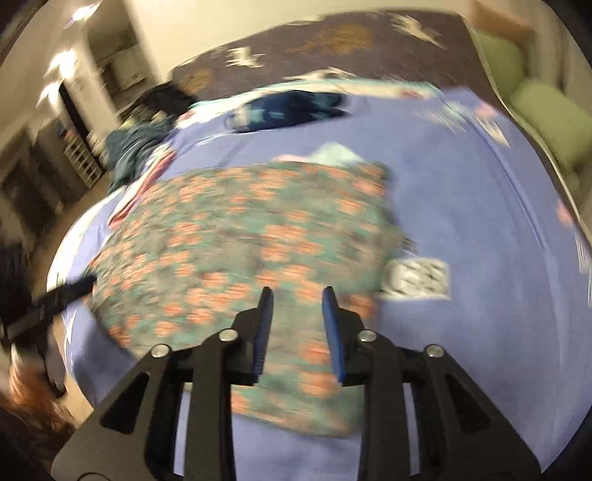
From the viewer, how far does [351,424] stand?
0.366 ft

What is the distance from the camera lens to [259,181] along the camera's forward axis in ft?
1.034

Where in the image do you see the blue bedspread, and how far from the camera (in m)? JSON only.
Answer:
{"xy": [463, 207], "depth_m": 0.206}

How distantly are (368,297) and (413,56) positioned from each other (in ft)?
3.589

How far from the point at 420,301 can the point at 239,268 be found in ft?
0.560

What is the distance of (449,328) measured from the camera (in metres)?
0.137

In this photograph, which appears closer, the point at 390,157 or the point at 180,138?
the point at 390,157

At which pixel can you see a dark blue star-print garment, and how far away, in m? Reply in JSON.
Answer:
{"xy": [289, 109], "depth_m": 0.448}

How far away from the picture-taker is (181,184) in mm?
379

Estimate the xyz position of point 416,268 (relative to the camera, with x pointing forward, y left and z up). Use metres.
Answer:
(0.178, -0.104, -0.029)

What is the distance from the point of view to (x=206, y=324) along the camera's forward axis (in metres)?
0.187

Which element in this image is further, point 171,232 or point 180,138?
point 180,138

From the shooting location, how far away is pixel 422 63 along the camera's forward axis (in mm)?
667

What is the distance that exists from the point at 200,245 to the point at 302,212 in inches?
5.02

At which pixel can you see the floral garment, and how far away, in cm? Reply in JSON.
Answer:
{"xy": [237, 241], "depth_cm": 24.7}

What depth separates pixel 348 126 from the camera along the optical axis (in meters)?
0.380

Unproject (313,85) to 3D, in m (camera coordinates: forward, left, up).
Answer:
(0.760, -0.067, 0.590)

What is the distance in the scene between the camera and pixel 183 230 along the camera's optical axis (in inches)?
11.32

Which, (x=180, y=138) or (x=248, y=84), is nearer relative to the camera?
(x=180, y=138)

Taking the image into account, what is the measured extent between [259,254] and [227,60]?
4.591 ft
